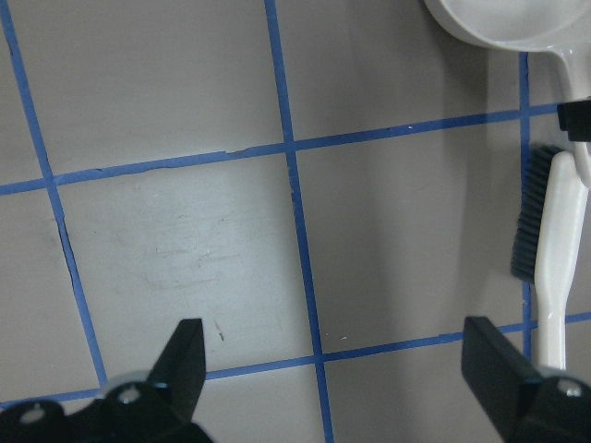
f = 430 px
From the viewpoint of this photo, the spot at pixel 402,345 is 0.49 m away.
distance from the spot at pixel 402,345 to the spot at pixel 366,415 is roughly 0.10 m
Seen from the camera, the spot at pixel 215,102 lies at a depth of 0.42 m.
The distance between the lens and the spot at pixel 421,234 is 0.46 m.
